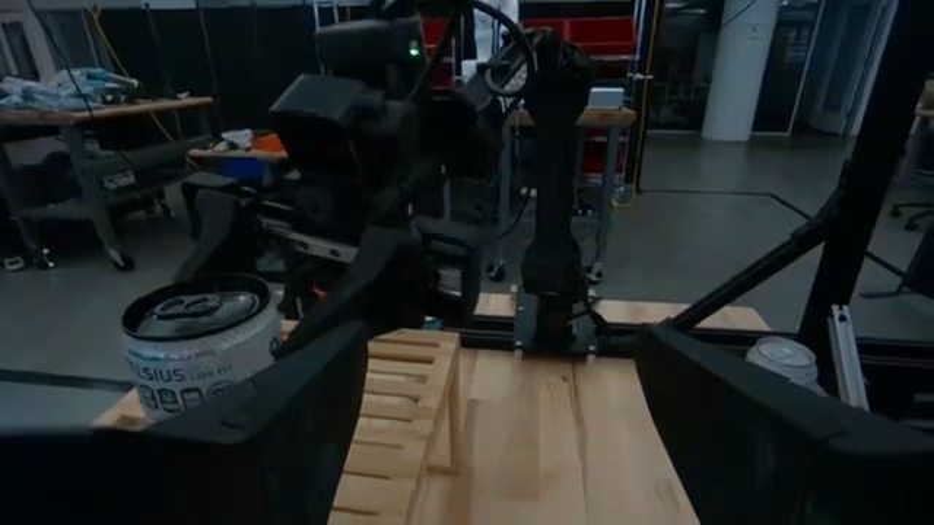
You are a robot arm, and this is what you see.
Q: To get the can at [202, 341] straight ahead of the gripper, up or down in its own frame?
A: down
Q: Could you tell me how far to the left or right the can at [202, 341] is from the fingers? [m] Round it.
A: left by 0.11 m
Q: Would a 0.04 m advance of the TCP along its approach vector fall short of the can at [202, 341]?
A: yes
